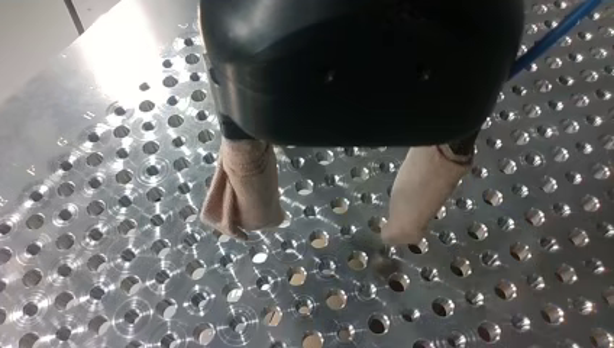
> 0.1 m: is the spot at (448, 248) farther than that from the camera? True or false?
True.
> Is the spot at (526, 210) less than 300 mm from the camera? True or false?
True.
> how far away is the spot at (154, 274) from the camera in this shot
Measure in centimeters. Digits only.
19.5
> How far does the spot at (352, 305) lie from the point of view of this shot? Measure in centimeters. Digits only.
18.7
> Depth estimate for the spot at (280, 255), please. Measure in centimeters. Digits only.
19.8
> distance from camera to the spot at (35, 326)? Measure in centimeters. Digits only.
18.5
